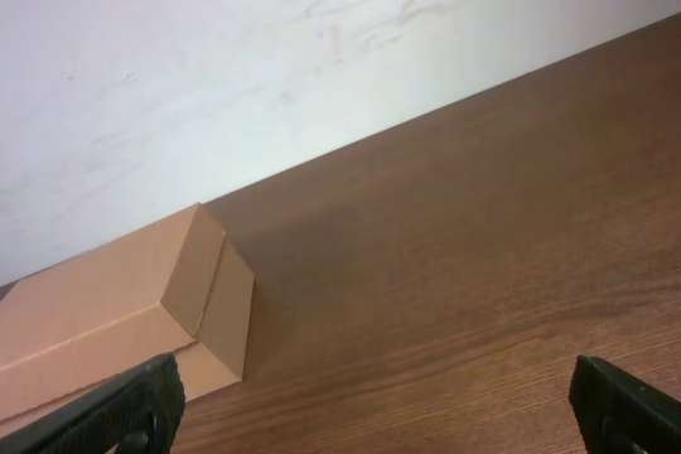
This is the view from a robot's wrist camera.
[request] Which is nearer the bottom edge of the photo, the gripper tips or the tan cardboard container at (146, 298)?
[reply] the gripper tips
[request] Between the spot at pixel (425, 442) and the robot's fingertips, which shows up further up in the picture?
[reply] the robot's fingertips
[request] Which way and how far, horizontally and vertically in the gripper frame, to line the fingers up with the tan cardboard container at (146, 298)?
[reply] left by 16 cm; down by 9 cm
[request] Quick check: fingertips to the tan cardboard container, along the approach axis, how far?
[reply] 16 cm
